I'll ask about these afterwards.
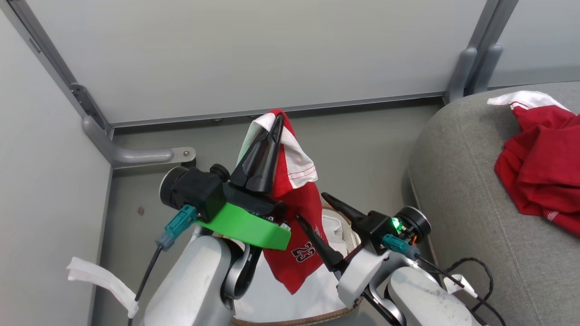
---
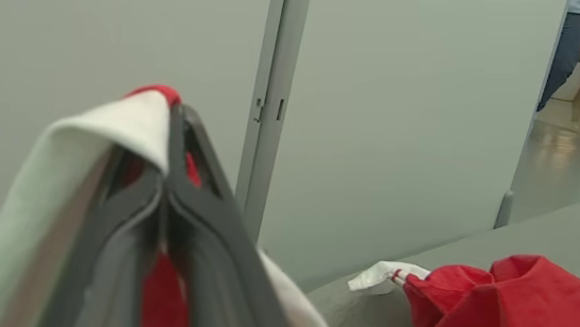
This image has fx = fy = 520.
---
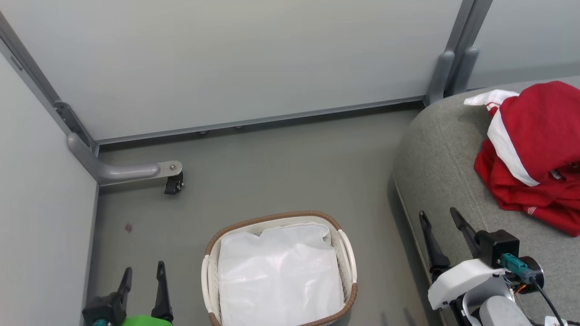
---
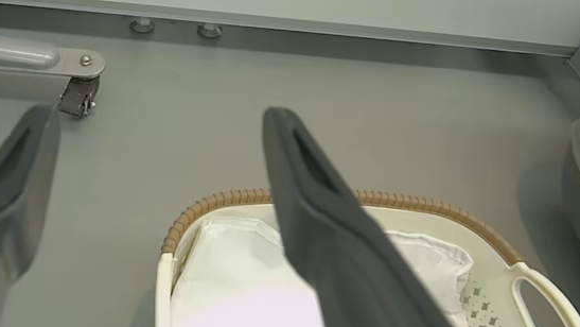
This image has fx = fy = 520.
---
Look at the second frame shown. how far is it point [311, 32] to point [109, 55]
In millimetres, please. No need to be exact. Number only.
356
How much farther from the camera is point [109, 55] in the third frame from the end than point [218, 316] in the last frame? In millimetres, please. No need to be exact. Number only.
130
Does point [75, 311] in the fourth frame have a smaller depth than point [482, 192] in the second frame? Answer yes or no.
yes
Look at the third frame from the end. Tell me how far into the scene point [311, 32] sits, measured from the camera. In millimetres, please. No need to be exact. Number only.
832
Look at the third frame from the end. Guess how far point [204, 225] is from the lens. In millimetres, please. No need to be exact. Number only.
77
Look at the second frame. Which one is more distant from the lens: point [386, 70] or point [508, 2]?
point [508, 2]
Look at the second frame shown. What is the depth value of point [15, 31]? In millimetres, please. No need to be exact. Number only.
490
